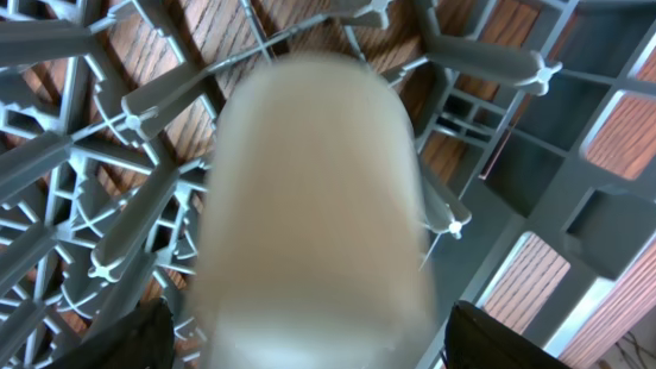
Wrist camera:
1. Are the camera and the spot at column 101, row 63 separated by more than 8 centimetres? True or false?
True
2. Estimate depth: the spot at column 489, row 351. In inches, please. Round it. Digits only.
3
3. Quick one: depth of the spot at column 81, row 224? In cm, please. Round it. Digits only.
20
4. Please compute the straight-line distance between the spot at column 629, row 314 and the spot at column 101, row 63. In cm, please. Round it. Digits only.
40
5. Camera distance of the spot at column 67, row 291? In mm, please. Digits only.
197
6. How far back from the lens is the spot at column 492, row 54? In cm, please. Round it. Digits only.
14
